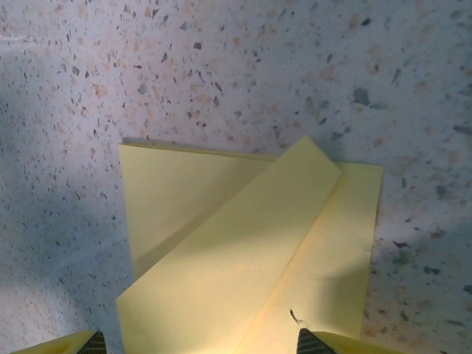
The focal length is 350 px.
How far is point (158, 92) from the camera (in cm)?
11.5
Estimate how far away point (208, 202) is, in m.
0.12
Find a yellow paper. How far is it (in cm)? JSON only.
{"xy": [187, 314], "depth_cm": 12.6}
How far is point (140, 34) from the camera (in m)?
0.11
